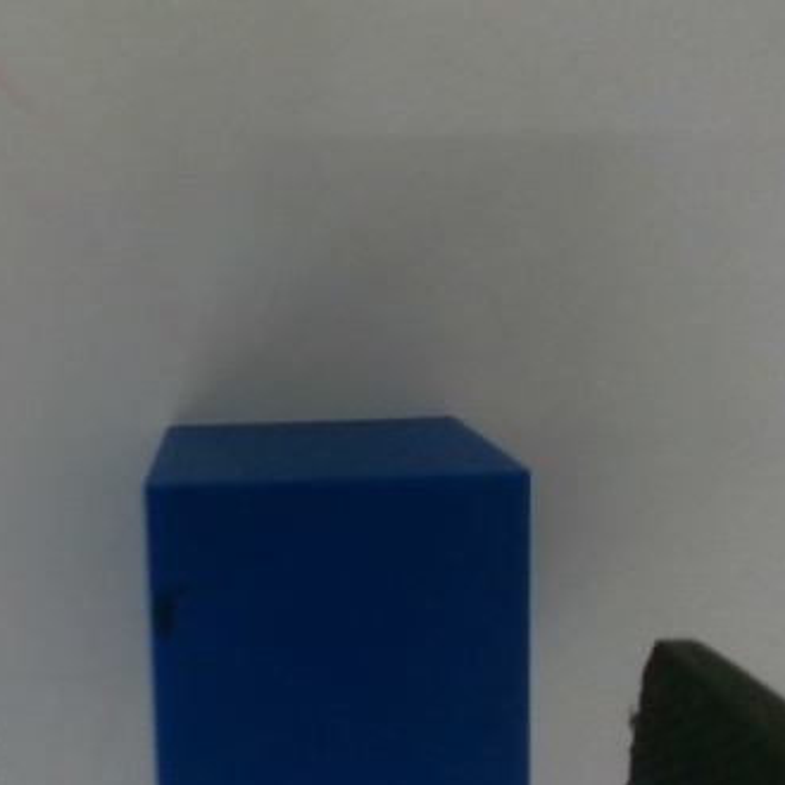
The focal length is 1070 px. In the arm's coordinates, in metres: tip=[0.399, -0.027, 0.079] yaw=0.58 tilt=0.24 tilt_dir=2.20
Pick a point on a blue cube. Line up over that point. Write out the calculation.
Blue cube: pixel (341, 526)
Going straight down, the gripper lands at: (308, 646)
Error right in the image ≈ 0.005 m
Error up in the image ≈ 0.016 m
Image right, in the arm's axes = (cos(yaw), sin(yaw)) = (cos(0.58), sin(0.58)) = (0.836, 0.548)
Image up, in the arm's axes = (-sin(yaw), cos(yaw)) = (-0.548, 0.836)
Move = error right * image right + error up * image up = 0.005 * (0.836, 0.548) + 0.016 * (-0.548, 0.836) = (-0.005, 0.016) m
New position = tip + move = (0.399, -0.027) + (-0.005, 0.016) = (0.394, -0.011) m
Length of the move = sqrt((-0.005)^2 + 0.016^2) = 0.017 m
Lined up already (within 0.02 m)? 0.017 < 0.02, so yes
